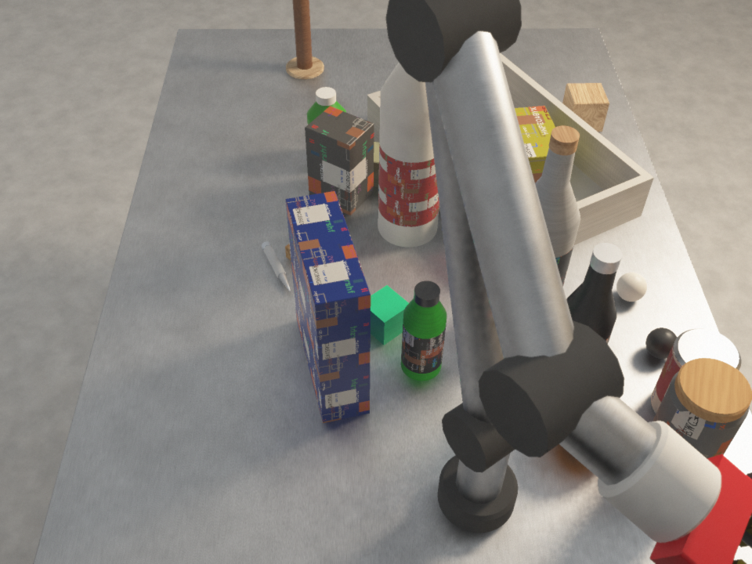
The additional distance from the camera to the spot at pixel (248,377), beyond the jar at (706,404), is 0.203 meters.
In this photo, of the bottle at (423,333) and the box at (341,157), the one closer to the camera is the bottle.
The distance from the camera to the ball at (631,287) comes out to 1.097 meters.
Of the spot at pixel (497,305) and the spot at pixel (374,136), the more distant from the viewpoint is the spot at pixel (374,136).
